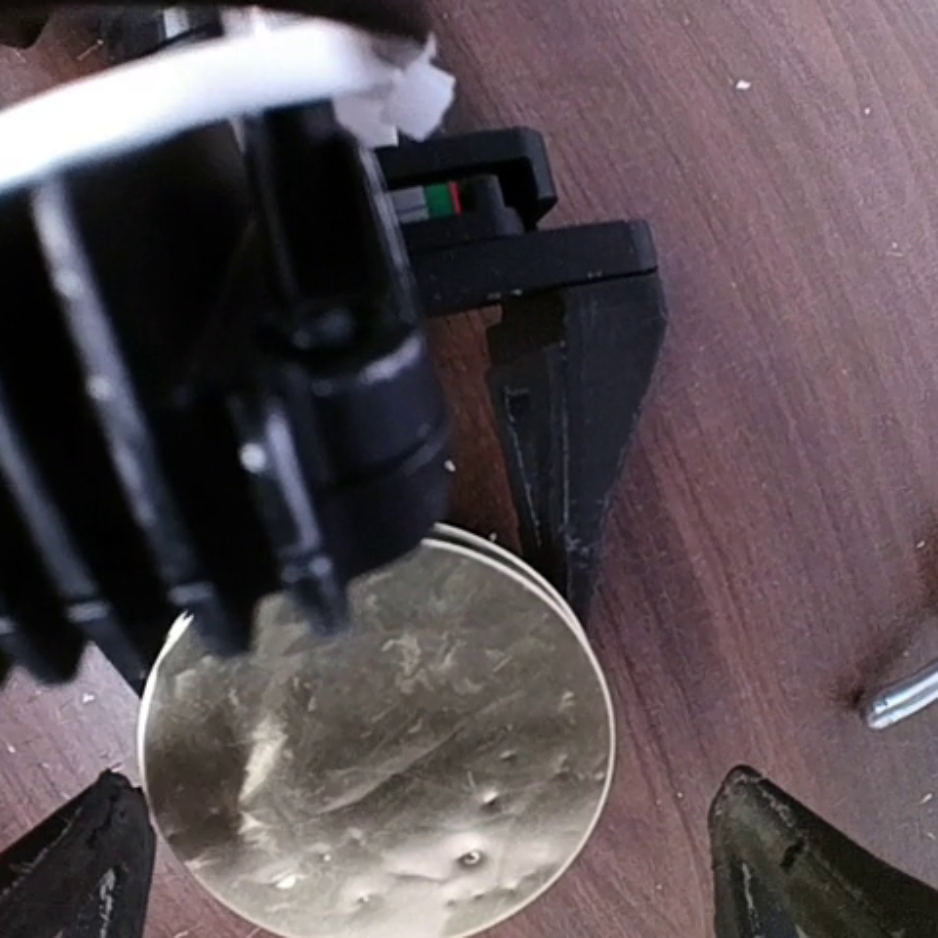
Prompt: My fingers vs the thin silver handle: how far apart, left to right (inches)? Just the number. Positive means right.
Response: +6.1

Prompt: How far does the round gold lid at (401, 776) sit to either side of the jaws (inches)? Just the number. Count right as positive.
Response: -0.2

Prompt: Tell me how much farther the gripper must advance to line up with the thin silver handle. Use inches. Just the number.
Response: 2.3

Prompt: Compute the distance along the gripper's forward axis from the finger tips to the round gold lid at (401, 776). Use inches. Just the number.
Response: 0.4

